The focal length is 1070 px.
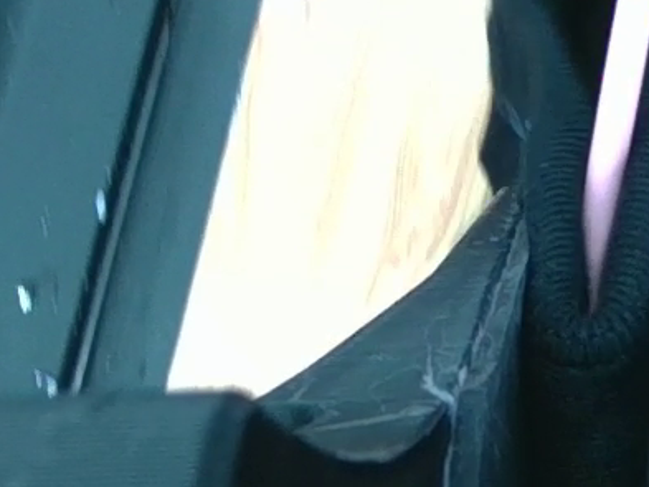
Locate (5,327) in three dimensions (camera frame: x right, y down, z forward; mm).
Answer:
(-116, 30, 457)

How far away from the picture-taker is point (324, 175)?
0.437 m

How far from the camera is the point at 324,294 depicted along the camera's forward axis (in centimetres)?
43.8

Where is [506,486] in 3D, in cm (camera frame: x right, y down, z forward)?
(1.8, 2.3, 10.4)

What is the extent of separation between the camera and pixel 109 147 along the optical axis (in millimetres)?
451

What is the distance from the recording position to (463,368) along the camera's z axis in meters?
0.089

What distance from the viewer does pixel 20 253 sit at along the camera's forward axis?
0.456 metres

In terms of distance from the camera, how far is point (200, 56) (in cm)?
44.9

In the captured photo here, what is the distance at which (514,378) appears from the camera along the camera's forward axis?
0.107 metres

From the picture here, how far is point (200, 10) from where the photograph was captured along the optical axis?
0.449m

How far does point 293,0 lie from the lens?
0.437 meters

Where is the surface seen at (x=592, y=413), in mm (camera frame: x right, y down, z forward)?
(28, 18, 111)

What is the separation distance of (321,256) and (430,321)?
1.109ft
